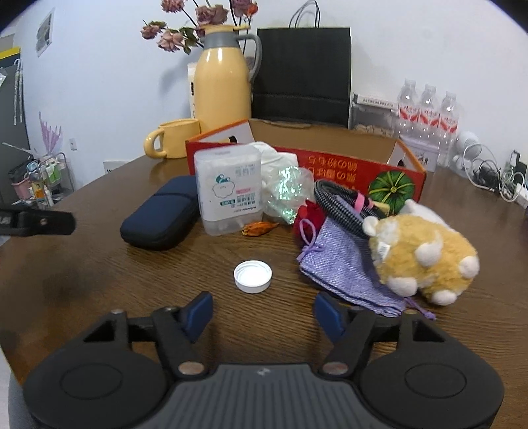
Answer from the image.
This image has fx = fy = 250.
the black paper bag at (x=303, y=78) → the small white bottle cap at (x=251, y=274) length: 21.7 in
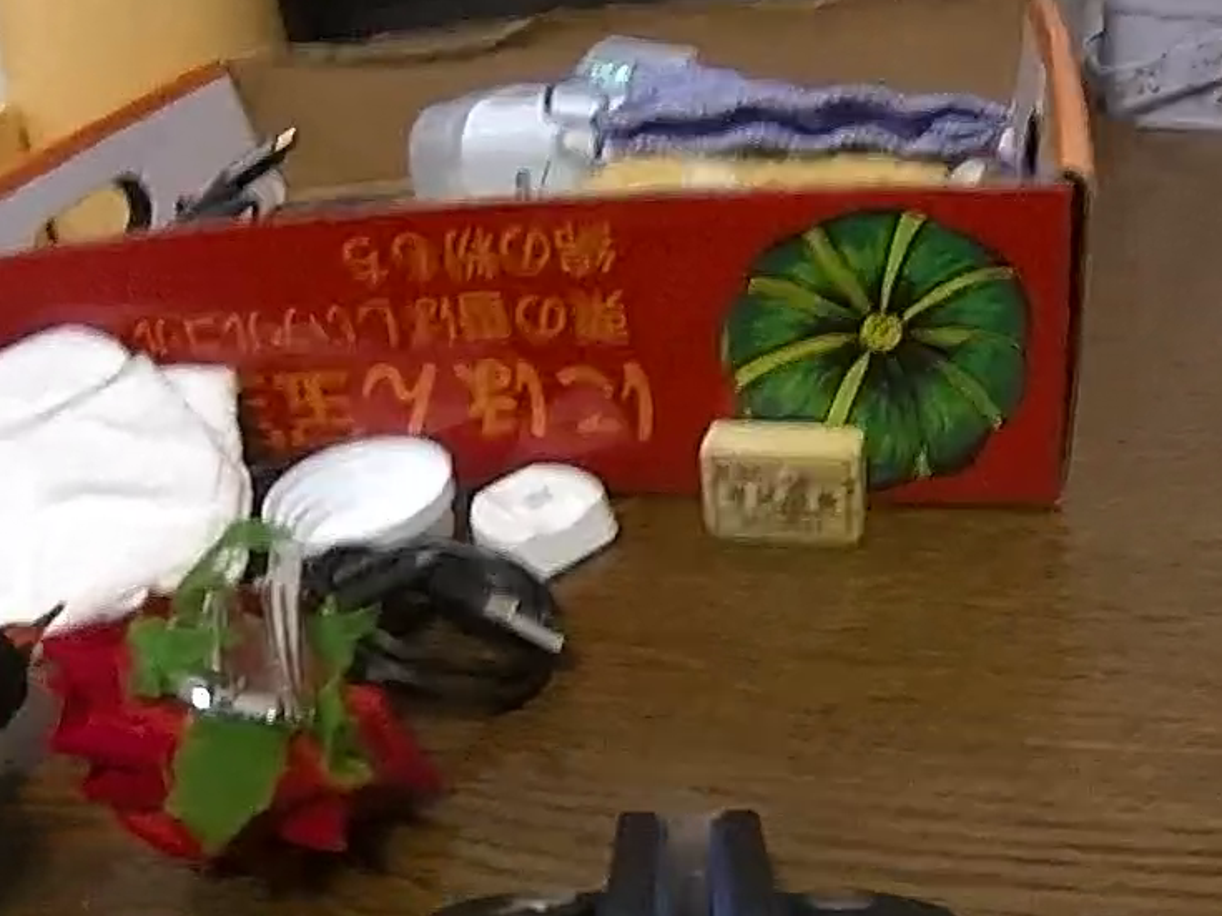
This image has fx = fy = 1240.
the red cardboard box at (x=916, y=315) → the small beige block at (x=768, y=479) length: 1.7 in
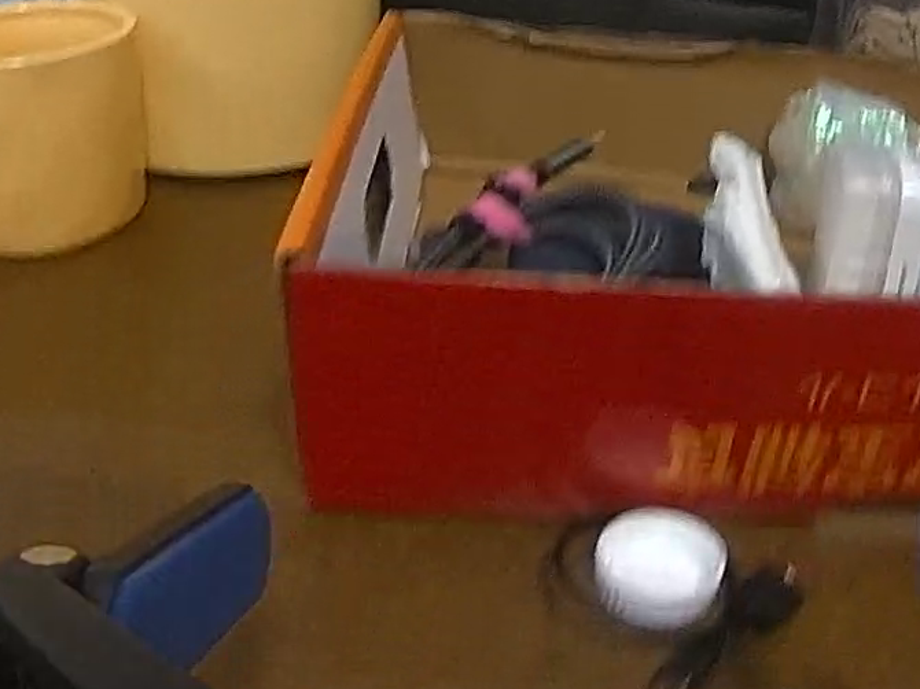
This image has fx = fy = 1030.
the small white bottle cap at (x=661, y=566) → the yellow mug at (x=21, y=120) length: 10.5 in
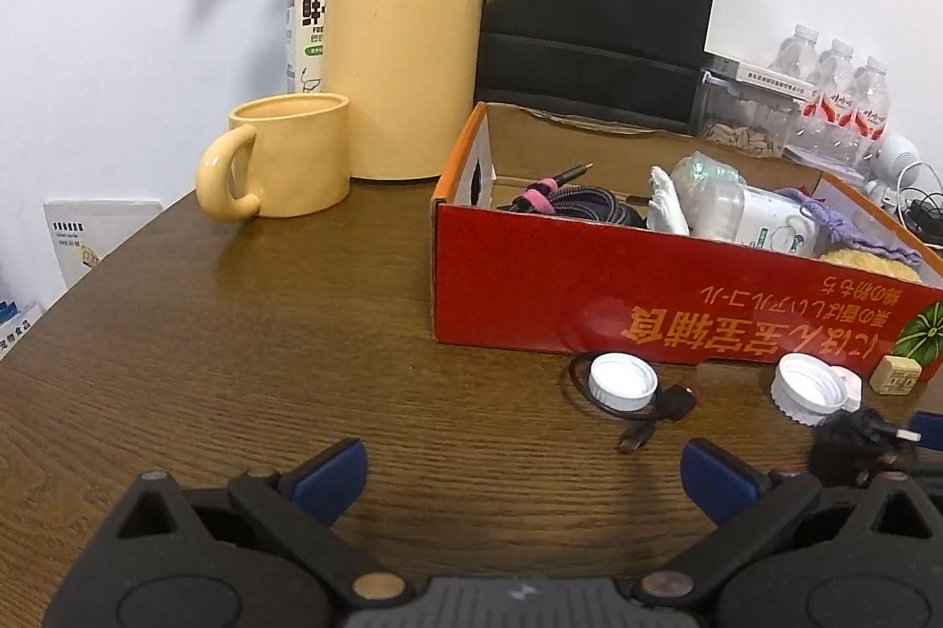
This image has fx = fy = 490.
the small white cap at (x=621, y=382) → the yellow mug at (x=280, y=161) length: 10.5 in
